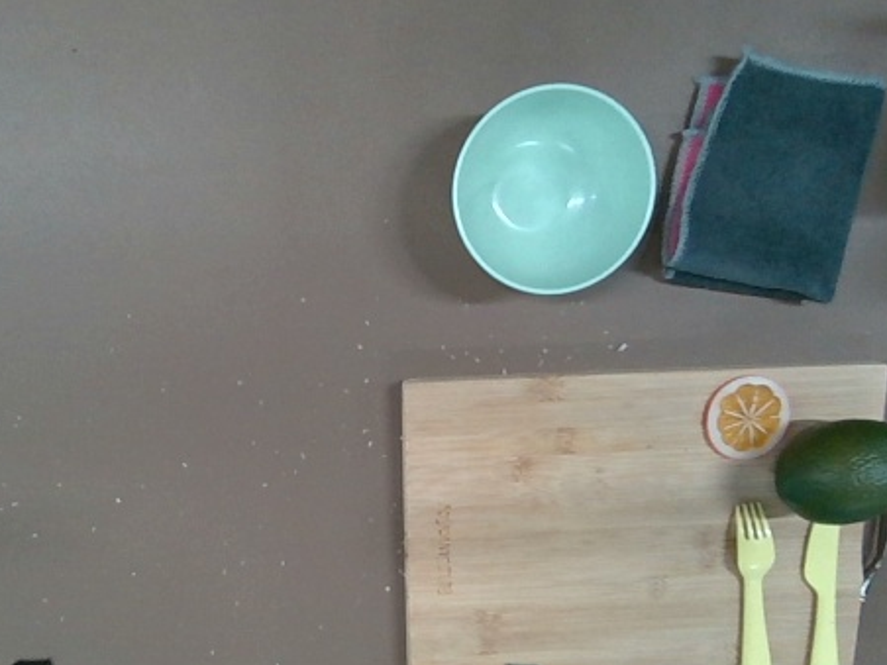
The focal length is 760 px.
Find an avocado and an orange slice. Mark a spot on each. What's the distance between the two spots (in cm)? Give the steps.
Avocado: at (850, 469), depth ~ 46.0 cm
Orange slice: at (746, 418), depth ~ 50.9 cm
Offset across the image ~ 4.9 cm
Depth offset = 50.9 - 46.0 = 4.9 cm
Distance = sqrt(offset across the image**2 + depth offset**2) = sqrt(4.9**2 + 4.9**2) = 6.9 cm
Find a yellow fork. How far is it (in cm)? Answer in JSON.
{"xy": [756, 599], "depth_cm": 53.5}
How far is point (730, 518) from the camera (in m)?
0.527
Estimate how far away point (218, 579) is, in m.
0.554
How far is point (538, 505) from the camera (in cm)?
52.6
